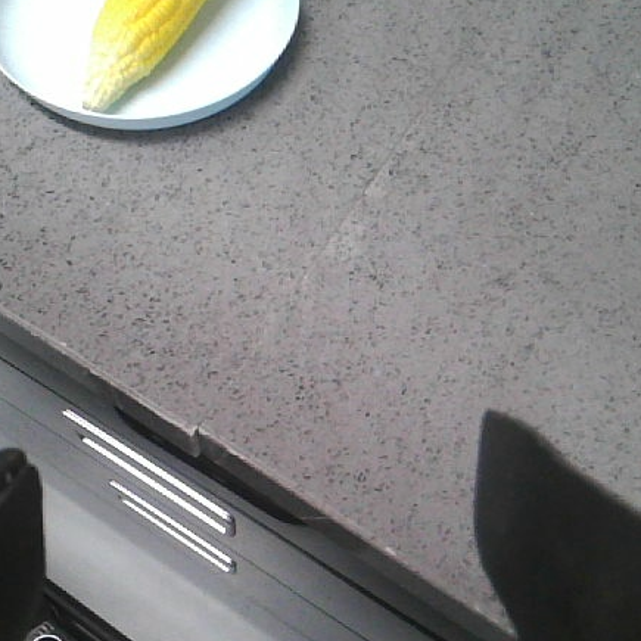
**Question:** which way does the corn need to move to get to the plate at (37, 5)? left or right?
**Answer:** left

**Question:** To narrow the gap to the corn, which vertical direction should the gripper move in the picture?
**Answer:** up

